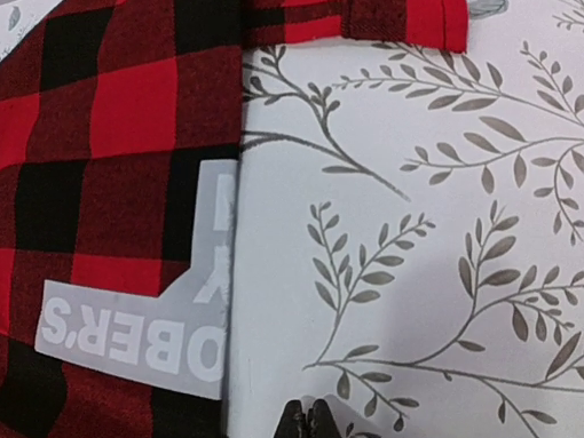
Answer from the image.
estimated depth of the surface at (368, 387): 0.10 metres
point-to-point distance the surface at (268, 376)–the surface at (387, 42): 0.11 metres
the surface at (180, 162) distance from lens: 0.12 metres
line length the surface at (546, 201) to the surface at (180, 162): 0.11 metres
